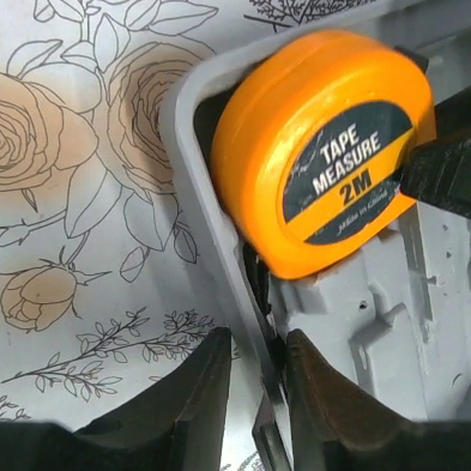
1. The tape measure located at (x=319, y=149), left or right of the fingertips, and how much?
Roughly 0.6 inches right.
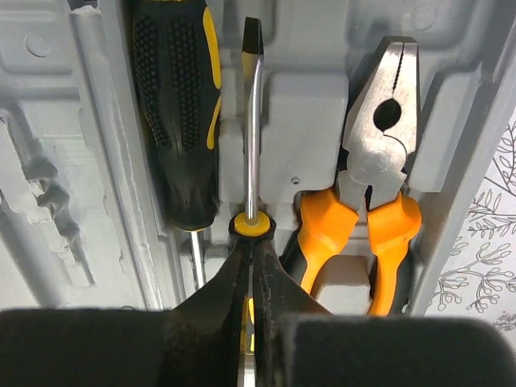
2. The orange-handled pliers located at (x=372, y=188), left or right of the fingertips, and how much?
Roughly 1.5 inches right.
